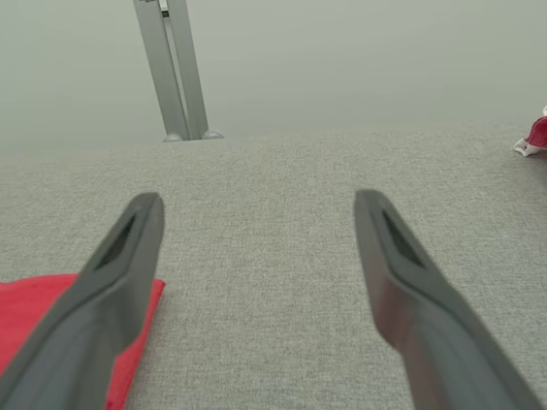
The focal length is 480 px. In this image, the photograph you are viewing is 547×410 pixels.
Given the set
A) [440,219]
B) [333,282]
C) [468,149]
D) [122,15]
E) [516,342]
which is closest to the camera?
[516,342]

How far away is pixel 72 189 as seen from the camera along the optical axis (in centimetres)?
42.9

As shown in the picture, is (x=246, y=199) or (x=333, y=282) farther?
(x=246, y=199)

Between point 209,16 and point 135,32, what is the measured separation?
0.124m

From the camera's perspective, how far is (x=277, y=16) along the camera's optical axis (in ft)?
2.351

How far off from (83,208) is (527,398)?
38.4 cm

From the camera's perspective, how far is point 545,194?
36.6 centimetres

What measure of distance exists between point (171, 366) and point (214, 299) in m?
0.050

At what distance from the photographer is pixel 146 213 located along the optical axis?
0.100 metres

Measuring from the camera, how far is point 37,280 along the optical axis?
27.7cm

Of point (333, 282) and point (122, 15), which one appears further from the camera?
point (122, 15)

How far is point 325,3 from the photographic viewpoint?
70.2 cm

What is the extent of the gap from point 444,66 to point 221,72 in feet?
1.160

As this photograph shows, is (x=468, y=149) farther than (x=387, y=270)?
Yes

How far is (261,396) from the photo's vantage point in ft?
0.807

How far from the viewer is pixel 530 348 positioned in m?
0.257

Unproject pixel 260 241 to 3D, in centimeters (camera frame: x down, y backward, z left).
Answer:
(2.6, -33.8, 1.0)

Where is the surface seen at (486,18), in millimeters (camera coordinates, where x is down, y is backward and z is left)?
(-276, -707, -315)

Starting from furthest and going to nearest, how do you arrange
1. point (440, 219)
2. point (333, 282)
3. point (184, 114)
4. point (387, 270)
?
point (184, 114)
point (440, 219)
point (333, 282)
point (387, 270)

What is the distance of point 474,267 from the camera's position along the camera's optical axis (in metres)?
0.306

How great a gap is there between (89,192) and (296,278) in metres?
0.221

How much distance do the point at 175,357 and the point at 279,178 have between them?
0.620ft

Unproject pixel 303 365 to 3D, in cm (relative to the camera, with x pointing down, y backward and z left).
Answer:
(8.3, -25.7, -1.5)
